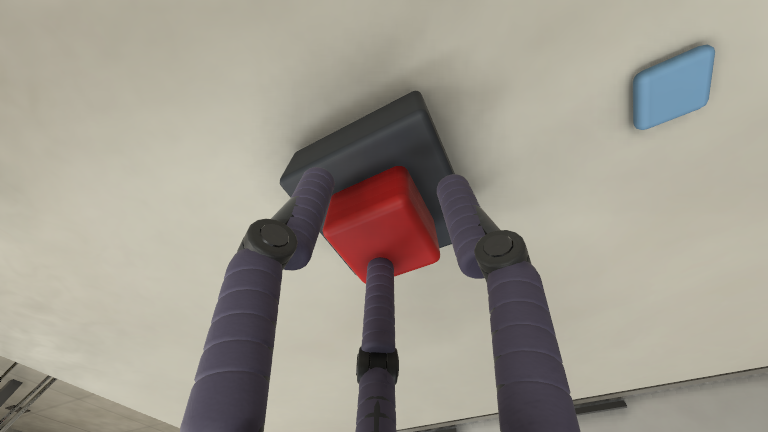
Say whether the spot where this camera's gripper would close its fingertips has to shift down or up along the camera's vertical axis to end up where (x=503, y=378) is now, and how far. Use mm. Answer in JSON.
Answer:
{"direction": "down", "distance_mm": 27}

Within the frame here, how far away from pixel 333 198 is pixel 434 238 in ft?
0.194

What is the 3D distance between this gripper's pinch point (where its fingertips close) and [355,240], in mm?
23

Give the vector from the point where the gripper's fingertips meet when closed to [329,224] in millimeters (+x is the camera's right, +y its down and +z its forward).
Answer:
(-27, -2, 17)

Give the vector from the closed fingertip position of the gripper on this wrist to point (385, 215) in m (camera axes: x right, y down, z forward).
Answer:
(0.001, -0.006, 0.008)

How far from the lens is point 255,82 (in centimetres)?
17.2

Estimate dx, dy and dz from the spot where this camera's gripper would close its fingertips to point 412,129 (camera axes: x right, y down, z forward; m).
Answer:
(0.014, -0.048, 0.016)

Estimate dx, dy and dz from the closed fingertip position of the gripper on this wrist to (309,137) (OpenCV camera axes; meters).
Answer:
(-0.048, -0.056, 0.061)

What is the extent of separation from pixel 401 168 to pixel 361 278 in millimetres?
64

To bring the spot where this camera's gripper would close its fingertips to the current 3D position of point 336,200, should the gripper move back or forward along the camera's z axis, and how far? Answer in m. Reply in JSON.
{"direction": "forward", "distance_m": 0.032}

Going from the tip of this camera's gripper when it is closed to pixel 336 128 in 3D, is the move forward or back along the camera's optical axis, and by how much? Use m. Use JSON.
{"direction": "forward", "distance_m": 0.058}

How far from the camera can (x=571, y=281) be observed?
0.272 meters

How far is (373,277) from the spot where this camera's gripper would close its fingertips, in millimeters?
28

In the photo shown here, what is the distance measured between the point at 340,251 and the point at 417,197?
4.9 centimetres

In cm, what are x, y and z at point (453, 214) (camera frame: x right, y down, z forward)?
(2.5, -0.1, 10.5)

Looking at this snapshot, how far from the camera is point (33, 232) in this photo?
242 mm

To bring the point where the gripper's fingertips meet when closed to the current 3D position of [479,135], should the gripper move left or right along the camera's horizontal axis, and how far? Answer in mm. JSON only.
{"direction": "right", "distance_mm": 61}

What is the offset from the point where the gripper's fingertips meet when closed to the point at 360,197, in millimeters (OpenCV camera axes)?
(-12, -15, 21)

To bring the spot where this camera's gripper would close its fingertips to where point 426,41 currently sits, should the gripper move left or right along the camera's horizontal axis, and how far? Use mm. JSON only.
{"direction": "right", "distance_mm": 23}

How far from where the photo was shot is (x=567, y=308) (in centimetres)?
29.6
